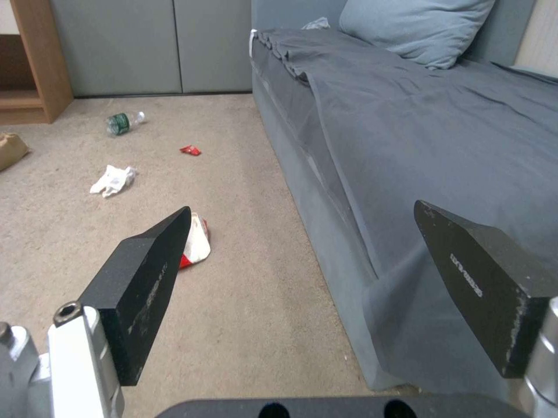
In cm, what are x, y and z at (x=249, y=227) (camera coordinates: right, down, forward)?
(-8.6, 4.2, 78.7)

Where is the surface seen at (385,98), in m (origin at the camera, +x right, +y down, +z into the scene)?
(0.214, -0.168, 0.577)

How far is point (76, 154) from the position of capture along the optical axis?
40.46 inches

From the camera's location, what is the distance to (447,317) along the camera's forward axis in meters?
0.316

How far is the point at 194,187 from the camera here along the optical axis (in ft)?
3.013

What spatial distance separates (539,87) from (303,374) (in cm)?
82.8

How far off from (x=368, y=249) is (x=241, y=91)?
1.426 m

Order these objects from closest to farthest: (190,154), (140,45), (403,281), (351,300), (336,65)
1. (403,281)
2. (351,300)
3. (336,65)
4. (190,154)
5. (140,45)

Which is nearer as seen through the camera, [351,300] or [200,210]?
[351,300]

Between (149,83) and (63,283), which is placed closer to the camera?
(63,283)

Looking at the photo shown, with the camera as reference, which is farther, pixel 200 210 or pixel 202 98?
pixel 202 98

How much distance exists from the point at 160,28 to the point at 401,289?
1.544m

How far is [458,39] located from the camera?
2.937ft

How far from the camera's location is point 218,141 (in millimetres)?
1169

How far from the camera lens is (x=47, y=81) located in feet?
3.992

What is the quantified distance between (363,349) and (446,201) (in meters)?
0.257

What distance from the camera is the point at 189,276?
0.648 m

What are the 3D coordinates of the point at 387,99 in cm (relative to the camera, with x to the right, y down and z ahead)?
(21.7, -16.5, 57.1)

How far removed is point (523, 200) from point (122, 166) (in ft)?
3.540

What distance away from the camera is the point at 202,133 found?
3.995 ft

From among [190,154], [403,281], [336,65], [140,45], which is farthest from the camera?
[140,45]

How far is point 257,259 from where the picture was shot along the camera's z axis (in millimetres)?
700

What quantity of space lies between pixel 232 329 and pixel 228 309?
41 mm
